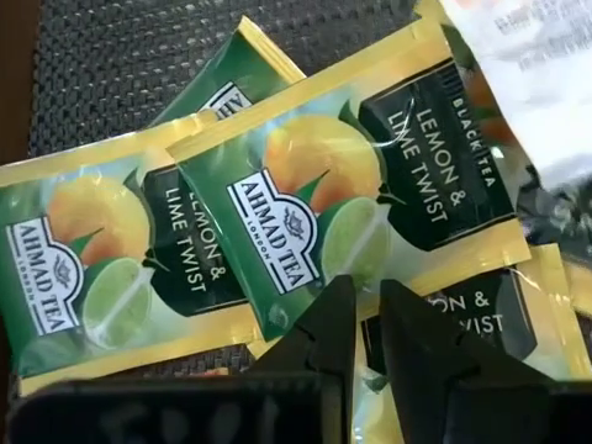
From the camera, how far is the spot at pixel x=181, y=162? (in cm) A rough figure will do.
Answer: 12 centimeters
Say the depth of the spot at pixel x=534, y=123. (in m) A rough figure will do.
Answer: 0.09 meters
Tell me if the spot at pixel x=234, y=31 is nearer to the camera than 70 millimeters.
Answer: no
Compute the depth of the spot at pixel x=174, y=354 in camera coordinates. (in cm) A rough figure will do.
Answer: 11 centimeters
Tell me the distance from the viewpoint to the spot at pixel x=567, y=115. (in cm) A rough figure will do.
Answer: 9 centimeters
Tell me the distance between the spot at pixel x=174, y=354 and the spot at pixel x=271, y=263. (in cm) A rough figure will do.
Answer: 4 centimeters
